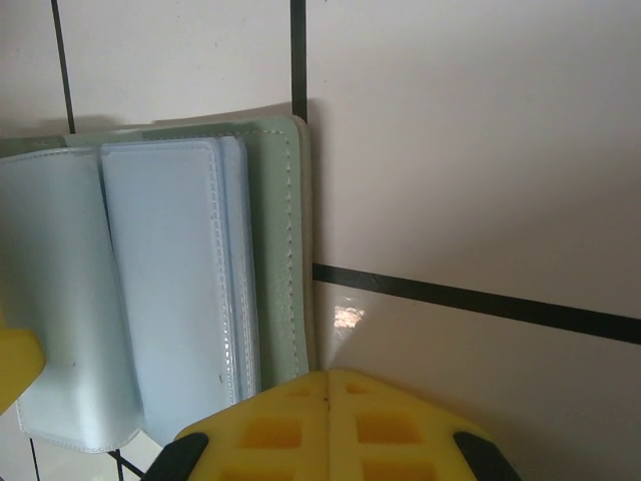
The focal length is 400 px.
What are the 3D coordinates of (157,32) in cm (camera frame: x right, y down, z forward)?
(-4.3, -5.6, 10.3)

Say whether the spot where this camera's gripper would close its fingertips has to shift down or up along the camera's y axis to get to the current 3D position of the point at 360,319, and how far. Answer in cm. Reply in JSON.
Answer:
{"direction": "up", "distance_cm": 1.8}

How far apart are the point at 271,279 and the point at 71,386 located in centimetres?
7.9

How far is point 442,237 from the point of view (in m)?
0.07

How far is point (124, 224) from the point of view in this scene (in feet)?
0.36

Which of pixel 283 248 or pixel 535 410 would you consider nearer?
pixel 535 410

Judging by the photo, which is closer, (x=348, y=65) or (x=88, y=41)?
(x=348, y=65)

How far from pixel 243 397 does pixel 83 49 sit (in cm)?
11.7

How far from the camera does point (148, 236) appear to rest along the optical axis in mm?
104

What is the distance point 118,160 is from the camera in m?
0.10

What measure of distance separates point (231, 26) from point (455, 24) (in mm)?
51

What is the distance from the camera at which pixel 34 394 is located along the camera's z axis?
0.429ft

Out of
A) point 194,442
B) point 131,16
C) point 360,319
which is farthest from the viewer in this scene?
point 131,16

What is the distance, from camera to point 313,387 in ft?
0.26

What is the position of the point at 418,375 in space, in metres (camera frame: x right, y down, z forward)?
(0.020, 0.026, 0.080)

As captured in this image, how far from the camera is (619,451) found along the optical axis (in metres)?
0.06

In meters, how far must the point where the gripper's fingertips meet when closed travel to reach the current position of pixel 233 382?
0.02

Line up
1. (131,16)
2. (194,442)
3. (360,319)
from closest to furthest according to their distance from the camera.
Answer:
1. (194,442)
2. (360,319)
3. (131,16)

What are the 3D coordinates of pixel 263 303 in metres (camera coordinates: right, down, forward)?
(-0.014, 0.014, 0.096)

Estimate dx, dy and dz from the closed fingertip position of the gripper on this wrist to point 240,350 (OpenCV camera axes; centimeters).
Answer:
(-2.1, -0.9, 0.2)

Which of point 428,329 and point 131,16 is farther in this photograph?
point 131,16

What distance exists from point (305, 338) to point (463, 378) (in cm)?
3.4

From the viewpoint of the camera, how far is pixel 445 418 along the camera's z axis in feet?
0.22

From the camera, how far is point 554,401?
0.07m

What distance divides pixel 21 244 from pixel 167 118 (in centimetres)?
5.9

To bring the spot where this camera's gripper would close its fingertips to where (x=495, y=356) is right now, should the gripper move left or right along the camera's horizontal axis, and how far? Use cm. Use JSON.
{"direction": "right", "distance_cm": 2.9}

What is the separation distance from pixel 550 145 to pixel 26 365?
0.15 m
